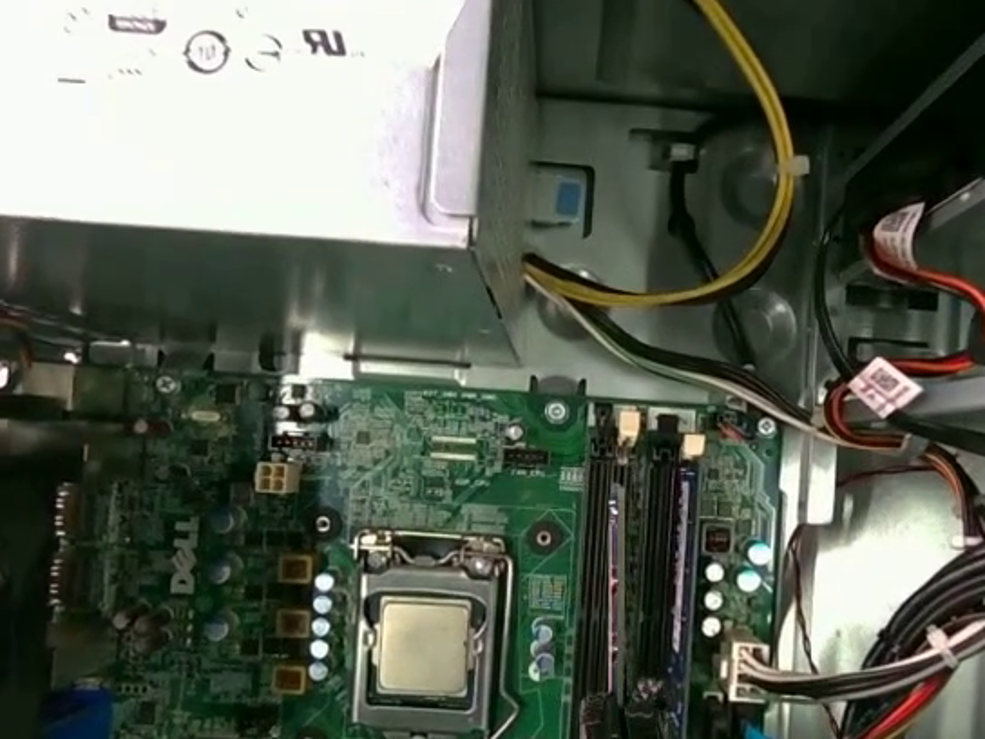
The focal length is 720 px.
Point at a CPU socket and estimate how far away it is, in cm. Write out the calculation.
Position in the image: (437, 602)
Edge pixels: (426, 733), (435, 534)
Apparent size = sqrt((435 - 426)^2 + (733 - 534)^2) = 199 px
Physical size ≈ 6.6 cm
Depth = focal length * physical size / apparent size = 720 * 6.6 / 199 = 23.9 cm
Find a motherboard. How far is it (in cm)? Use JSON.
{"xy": [368, 589], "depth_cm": 23.8}
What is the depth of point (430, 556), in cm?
24.1
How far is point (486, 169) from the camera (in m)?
0.112
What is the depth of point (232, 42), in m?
0.104
